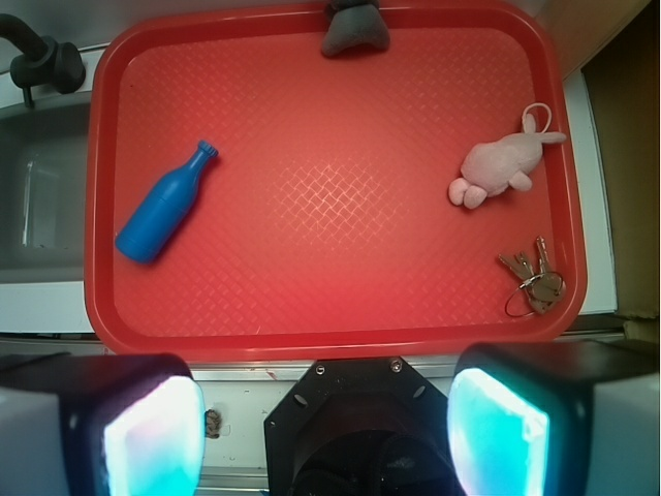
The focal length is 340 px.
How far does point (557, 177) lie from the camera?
0.912 feet

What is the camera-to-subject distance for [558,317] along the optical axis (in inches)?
10.23

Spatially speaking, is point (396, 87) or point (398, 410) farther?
point (396, 87)

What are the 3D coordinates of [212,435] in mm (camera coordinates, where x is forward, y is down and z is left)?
(273, 150, 84)

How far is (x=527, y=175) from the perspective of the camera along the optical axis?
264 mm

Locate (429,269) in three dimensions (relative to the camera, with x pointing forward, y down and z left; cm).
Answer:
(28.1, 1.3, -9.5)

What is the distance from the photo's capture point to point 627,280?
264 millimetres

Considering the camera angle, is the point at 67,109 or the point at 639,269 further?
the point at 67,109

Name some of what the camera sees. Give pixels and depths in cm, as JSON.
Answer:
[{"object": "blue plastic bottle", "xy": [161, 206], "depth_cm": 26.9}, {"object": "pink plush toy", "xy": [501, 163], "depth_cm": 25.6}, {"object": "curved grey faucet", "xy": [41, 58], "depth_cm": 29.6}, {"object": "grey plush toy", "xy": [354, 26], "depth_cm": 28.2}, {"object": "red tray", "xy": [332, 223], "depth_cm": 28.7}, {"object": "silver keys", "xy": [532, 278], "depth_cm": 27.1}]

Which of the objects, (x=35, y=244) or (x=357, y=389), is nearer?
(x=357, y=389)

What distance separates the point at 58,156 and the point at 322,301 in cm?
29.6

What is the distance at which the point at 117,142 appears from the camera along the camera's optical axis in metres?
0.300

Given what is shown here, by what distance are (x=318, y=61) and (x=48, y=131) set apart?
0.914 feet

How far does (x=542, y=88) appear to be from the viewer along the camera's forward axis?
0.288 meters

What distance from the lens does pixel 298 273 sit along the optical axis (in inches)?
11.15

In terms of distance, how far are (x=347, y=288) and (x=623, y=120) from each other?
0.905 ft

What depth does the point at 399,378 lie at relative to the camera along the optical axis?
25.4 cm

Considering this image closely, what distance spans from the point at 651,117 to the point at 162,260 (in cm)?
41.1
